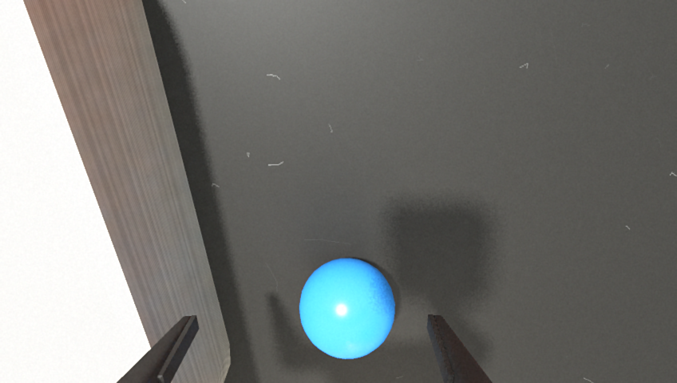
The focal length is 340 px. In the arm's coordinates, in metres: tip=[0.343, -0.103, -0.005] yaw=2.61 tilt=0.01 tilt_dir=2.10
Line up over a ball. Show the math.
Ball: at (346, 308)
Spot straight below the gripper: (320, 240)
Gap right in the picture ≈ 0.010 m
Gap up in the picture ≈ -0.008 m
Picture right, in the arm's axes = (cos(yaw), sin(yaw)) = (cos(2.61), sin(2.61)) = (-0.862, 0.507)
Picture up, in the arm's axes = (-sin(yaw), cos(yaw)) = (-0.507, -0.862)
Move = gap right × picture right + gap up × picture up = 0.010 × (-0.862, 0.507) + (-0.008) × (-0.507, -0.862) = (-0.005, 0.012) m
Target = tip + move = (0.343, -0.103) + (-0.005, 0.012) = (0.338, -0.091) m
Length of the move = √((-0.005)² + 0.012²) = 0.013 m
Lined up to begin with (within 0.02 m)? 0.013 < 0.02, so yes
